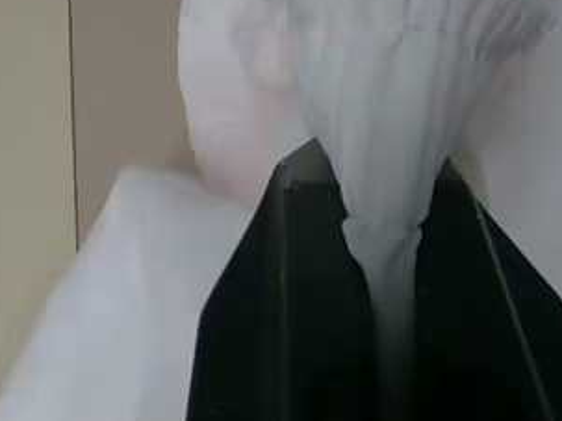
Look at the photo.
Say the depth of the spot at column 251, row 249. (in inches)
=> 2.6 inches
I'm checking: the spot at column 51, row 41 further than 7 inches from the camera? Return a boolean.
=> true
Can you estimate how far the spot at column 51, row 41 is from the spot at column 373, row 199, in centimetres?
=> 29.3 centimetres
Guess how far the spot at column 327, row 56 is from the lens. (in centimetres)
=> 6.6 centimetres
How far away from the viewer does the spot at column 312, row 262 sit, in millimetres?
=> 63 millimetres
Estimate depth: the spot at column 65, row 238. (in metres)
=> 0.298 metres
